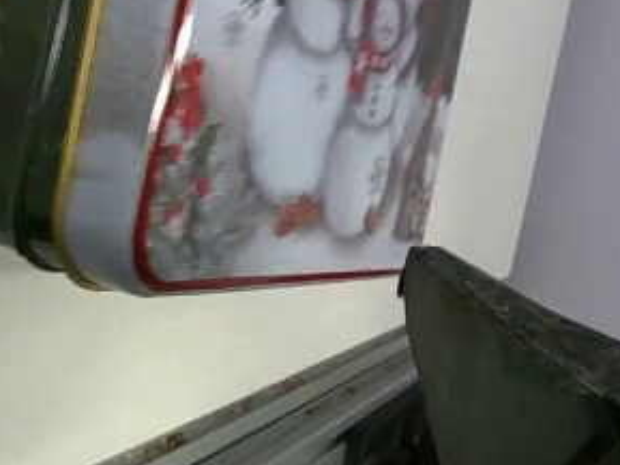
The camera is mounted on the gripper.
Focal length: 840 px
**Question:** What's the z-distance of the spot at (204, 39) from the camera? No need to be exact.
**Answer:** Around 14 cm.

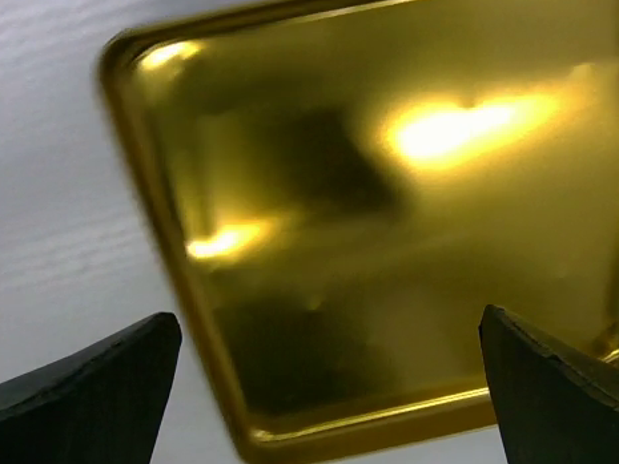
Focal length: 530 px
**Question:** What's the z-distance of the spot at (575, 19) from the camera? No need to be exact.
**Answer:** Around 17 cm.

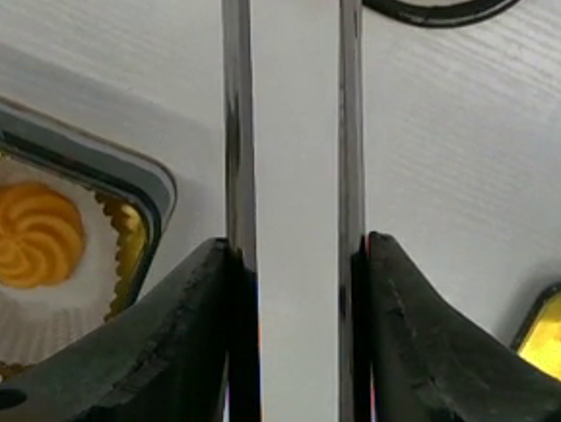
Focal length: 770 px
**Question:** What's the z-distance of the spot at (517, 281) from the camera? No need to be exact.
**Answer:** Around 31 cm.

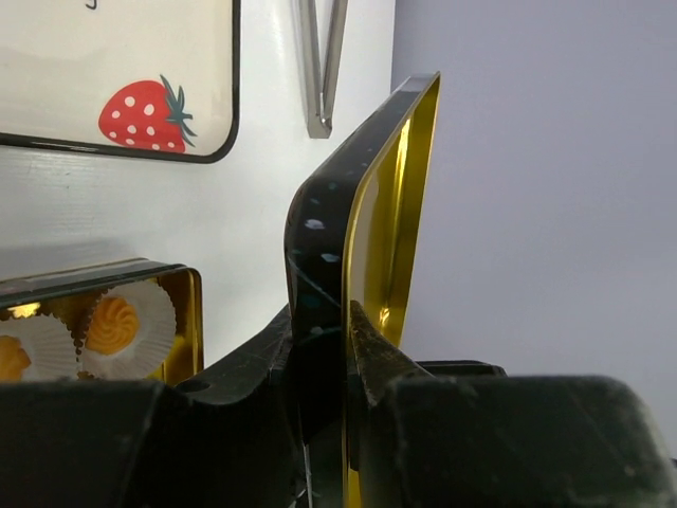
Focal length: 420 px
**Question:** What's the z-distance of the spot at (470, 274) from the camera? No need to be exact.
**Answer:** Around 76 cm.

